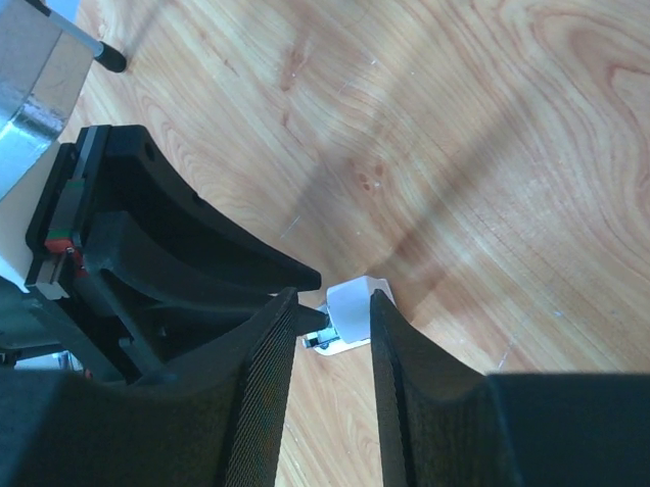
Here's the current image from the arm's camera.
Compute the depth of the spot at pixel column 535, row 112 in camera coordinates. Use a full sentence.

The spot at pixel column 535, row 112 appears at a camera distance of 17.4 cm.

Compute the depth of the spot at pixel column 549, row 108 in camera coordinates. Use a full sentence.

The spot at pixel column 549, row 108 appears at a camera distance of 17.0 cm.

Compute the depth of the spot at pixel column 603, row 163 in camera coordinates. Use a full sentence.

The spot at pixel column 603, row 163 appears at a camera distance of 15.8 cm.

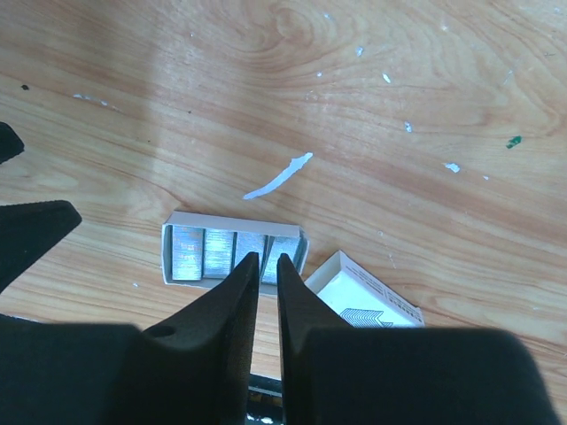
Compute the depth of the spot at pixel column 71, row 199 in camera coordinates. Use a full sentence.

The spot at pixel column 71, row 199 appears at a camera distance of 16.1 cm.

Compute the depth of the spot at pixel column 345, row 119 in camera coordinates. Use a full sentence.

The spot at pixel column 345, row 119 appears at a camera distance of 14.7 cm.

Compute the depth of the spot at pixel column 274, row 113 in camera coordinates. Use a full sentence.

The spot at pixel column 274, row 113 appears at a camera distance of 14.6 cm.

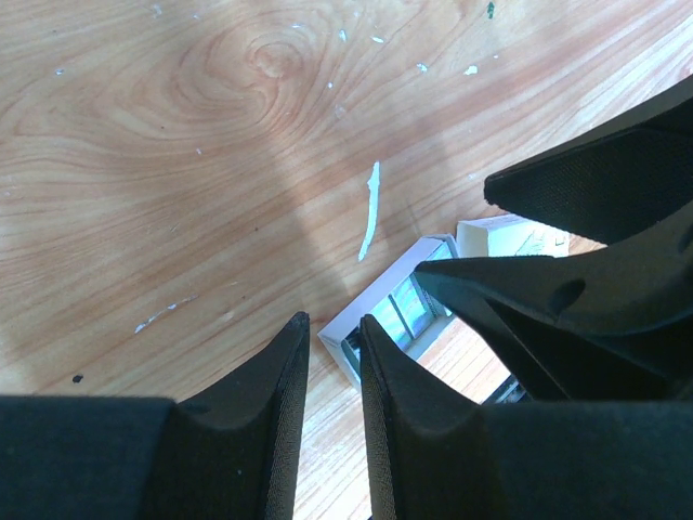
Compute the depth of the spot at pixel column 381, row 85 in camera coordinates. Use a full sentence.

The spot at pixel column 381, row 85 appears at a camera distance of 15.8 cm.

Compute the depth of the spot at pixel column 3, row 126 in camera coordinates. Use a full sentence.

The spot at pixel column 3, row 126 appears at a camera distance of 10.0 cm.

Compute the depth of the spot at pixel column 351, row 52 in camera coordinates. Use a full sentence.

The spot at pixel column 351, row 52 appears at a camera distance of 15.0 cm.

